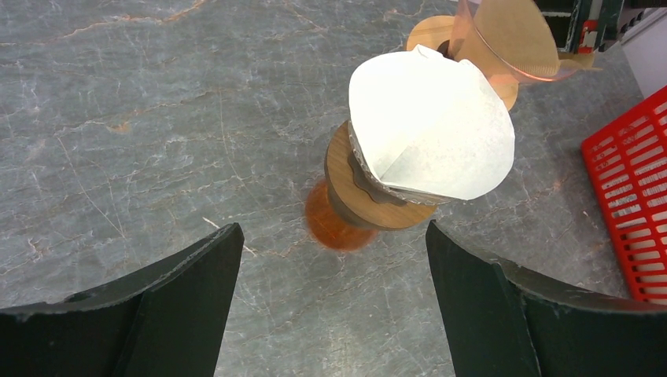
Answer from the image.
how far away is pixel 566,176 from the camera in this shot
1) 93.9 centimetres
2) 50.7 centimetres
2)
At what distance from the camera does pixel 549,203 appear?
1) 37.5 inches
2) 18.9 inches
2)
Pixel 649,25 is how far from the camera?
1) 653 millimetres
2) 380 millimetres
1)
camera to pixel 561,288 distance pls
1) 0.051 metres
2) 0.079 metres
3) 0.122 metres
2)
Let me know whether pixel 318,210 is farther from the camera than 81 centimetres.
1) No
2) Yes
1)
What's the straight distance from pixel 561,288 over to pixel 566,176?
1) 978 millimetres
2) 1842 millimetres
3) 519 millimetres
3)
